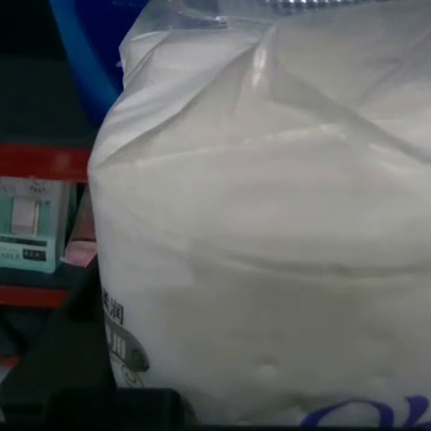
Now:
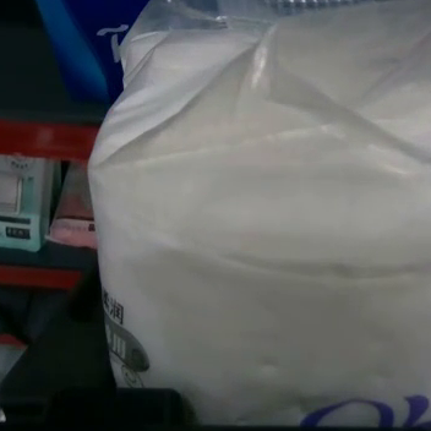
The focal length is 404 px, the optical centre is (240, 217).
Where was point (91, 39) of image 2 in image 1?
[109, 70]
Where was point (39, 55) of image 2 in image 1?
[60, 86]
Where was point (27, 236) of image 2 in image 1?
[43, 258]
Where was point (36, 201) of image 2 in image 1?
[52, 224]
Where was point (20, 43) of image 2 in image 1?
[42, 75]
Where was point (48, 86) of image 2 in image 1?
[68, 113]
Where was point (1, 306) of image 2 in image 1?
[15, 329]
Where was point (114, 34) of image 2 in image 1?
hidden
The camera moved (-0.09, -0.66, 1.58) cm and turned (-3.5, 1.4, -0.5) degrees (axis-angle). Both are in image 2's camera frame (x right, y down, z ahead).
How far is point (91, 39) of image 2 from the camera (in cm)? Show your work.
Match in image 1: (109, 70)
Lens distortion: small
Without the rotation = (109, 70) rotated by (3.5, -1.4, 0.5) degrees = (96, 39)
Shift in x = 96 - 91 = 5 px, too small to triangulate
Depth by eye ≈ 33.9 cm
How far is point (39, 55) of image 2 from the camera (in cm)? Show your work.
Match in image 1: (60, 86)
Lens distortion: small
Without the rotation = (60, 86) rotated by (3.5, -1.4, 0.5) degrees = (45, 55)
Shift in x = 45 - 39 = 6 px, too small to triangulate
Depth by eye ≈ 43.7 cm
